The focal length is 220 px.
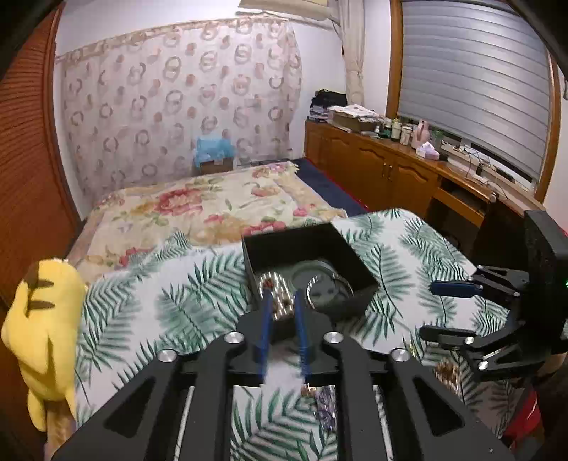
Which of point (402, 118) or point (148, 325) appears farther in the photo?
point (402, 118)

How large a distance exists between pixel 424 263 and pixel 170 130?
2.022m

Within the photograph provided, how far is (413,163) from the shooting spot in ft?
3.815

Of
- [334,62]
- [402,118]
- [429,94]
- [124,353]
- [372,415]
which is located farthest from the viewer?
[334,62]

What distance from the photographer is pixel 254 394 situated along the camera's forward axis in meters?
0.174

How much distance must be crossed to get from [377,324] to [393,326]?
23 millimetres

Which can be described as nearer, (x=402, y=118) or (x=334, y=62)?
(x=402, y=118)

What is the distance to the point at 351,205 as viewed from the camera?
41.20 inches

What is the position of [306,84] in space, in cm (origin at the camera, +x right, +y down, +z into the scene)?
(23.2, -159.2, 179.7)

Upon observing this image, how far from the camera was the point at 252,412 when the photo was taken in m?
0.159

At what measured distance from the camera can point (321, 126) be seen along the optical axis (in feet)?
6.164

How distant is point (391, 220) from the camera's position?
422 mm

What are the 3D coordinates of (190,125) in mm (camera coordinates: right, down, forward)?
(-830, -1042, 1625)

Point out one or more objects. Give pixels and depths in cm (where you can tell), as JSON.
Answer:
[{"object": "wooden cabinet", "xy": [383, 167], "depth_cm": 138.8}, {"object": "black open box", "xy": [341, 248], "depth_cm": 28.5}, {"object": "palm-leaf cloth", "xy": [160, 301], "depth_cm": 25.0}, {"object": "silver bead bracelet", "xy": [280, 284]}, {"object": "dark bangle", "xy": [320, 284]}, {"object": "floral cover", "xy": [199, 206], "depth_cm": 100.6}]

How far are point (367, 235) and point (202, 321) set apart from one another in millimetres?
307

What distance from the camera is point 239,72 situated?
1.494 meters

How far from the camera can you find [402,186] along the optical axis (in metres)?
1.289

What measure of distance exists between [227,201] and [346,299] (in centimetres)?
95.0
